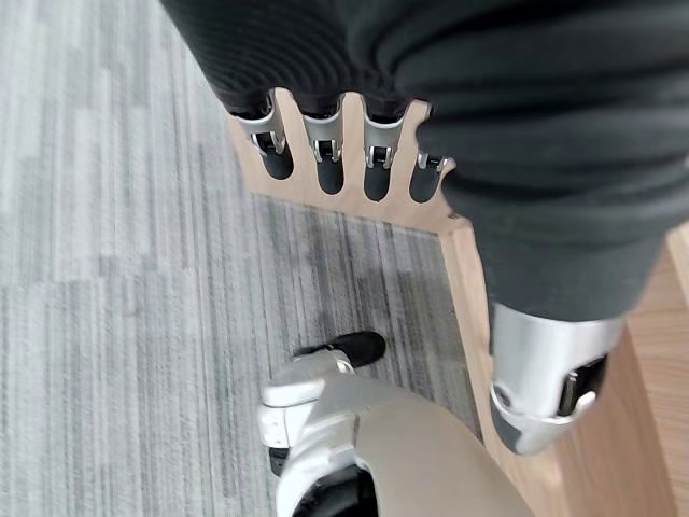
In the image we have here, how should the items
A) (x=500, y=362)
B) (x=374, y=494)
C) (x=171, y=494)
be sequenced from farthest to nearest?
(x=171, y=494) → (x=374, y=494) → (x=500, y=362)

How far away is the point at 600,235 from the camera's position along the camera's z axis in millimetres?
50

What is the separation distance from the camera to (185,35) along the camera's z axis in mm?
69

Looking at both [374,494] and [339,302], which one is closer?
[374,494]

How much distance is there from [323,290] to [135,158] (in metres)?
0.459

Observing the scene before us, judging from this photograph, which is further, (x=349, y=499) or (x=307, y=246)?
(x=307, y=246)

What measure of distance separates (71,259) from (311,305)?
0.446m

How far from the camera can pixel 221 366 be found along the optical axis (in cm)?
62.4

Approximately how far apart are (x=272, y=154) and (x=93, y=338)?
63.6cm

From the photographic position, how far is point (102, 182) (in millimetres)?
657

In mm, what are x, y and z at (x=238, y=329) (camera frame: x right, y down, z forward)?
(-219, 101, 642)

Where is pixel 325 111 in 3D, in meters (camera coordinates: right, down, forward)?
(-0.011, -0.066, 0.135)

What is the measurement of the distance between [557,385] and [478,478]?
6.9cm

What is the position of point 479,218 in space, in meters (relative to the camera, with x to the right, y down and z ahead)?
(0.022, -0.010, 0.060)

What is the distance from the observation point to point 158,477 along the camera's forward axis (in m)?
0.572

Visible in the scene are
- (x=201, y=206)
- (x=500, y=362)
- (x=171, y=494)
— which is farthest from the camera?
(x=201, y=206)

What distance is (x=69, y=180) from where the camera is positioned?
64.6 cm

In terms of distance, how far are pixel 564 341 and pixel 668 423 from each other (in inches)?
33.28

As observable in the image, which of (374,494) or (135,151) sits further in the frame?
(135,151)

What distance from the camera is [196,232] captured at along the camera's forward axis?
66.6 cm

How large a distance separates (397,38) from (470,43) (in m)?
0.012

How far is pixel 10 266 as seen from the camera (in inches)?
23.58

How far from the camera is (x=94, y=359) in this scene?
59.2 cm
